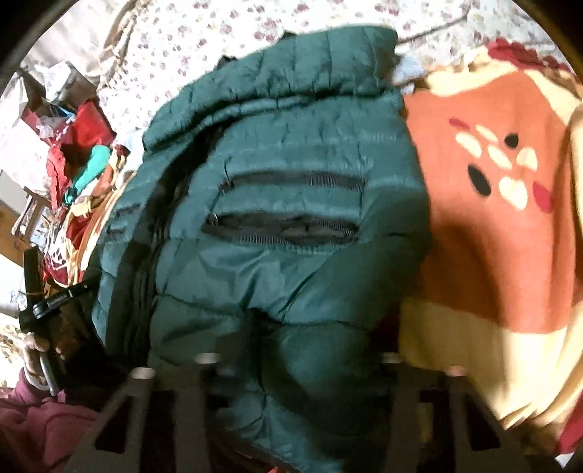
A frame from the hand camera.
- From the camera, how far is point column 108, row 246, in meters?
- 0.229 m
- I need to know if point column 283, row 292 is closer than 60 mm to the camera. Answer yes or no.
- no
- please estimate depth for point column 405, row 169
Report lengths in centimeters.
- 12.7 cm
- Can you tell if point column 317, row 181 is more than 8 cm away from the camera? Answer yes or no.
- yes
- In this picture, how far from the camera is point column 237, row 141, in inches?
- 8.1 in
